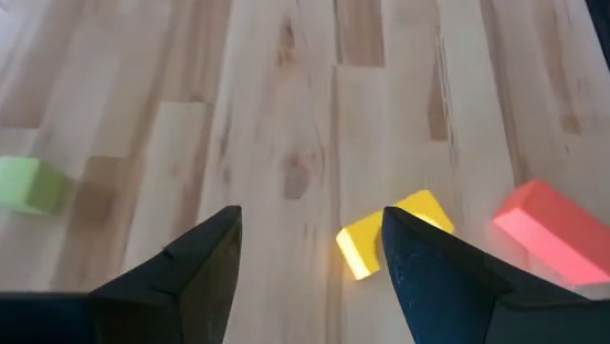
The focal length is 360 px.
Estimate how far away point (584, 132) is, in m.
0.27
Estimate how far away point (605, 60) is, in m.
0.29
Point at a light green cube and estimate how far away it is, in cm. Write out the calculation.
Location: (23, 188)
Edges: (17, 212), (32, 158)
Size in the image = √((32 − 17)² + (212 − 158)²) = 56 px
True size ≈ 3.5 cm
Depth = focal length × true size ÷ size in the image = 360 × 3.5 ÷ 56 = 22.5 cm
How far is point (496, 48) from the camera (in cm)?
29.6
